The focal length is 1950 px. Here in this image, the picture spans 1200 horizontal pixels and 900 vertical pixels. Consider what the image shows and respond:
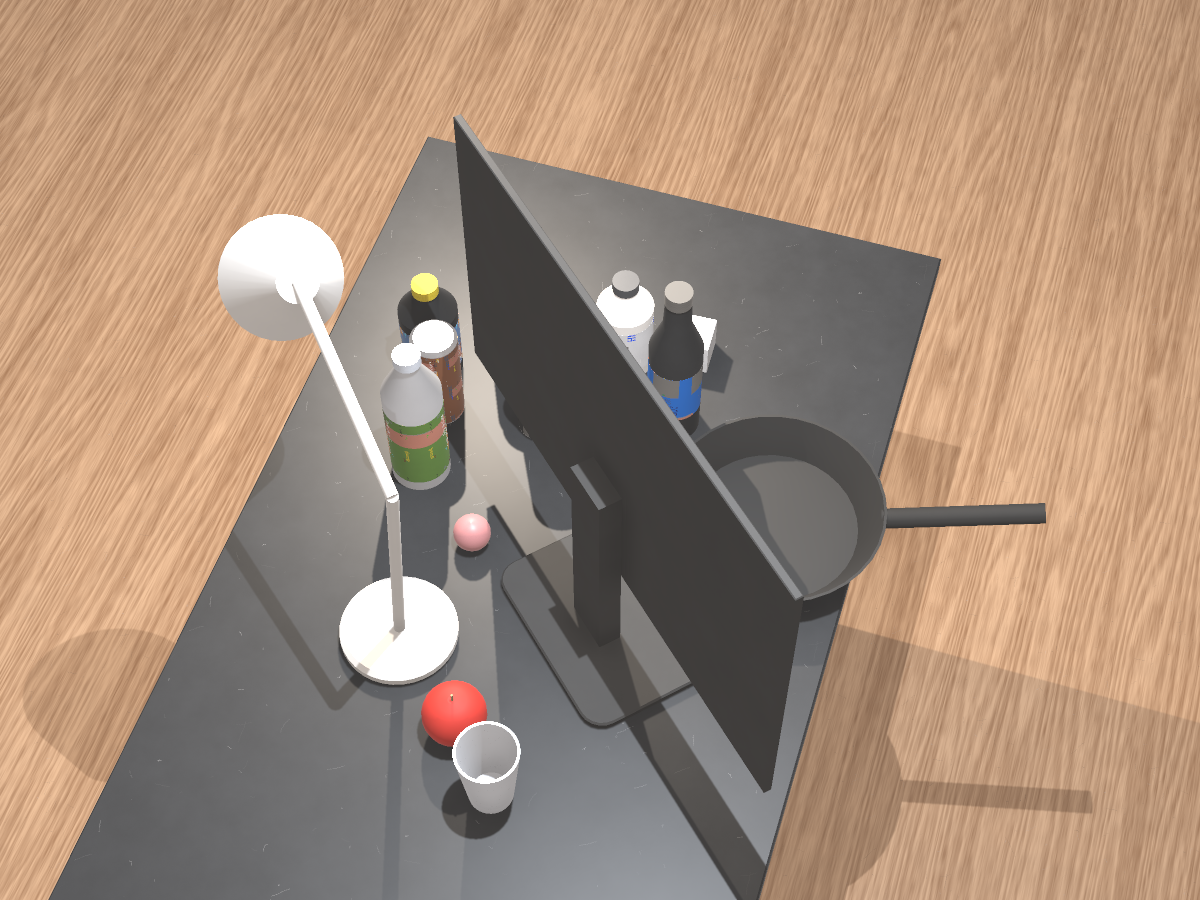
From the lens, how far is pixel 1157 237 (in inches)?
133.54

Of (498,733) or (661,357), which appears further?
(661,357)

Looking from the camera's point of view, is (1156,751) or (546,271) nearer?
(546,271)

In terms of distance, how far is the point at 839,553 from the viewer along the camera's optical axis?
2.114m

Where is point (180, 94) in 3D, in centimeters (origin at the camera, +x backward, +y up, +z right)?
(-358.8, 65.4, -77.2)

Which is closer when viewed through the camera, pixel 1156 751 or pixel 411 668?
pixel 411 668

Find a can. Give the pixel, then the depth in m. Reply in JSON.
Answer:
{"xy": [442, 362], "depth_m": 2.115}

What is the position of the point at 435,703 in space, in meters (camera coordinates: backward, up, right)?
(-1.955, -0.254, -0.165)

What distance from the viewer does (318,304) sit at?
5.913ft

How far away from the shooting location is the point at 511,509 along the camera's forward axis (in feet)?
7.059

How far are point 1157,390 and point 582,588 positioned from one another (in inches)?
60.83

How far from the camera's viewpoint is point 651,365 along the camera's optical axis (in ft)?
6.927

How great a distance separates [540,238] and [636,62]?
6.518 feet

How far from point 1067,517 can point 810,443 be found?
1039mm

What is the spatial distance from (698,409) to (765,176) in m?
1.376

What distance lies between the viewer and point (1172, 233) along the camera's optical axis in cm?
339.7

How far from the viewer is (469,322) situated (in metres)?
2.297

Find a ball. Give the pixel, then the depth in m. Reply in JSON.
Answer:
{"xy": [472, 532], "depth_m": 2.091}

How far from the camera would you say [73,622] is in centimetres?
297.1
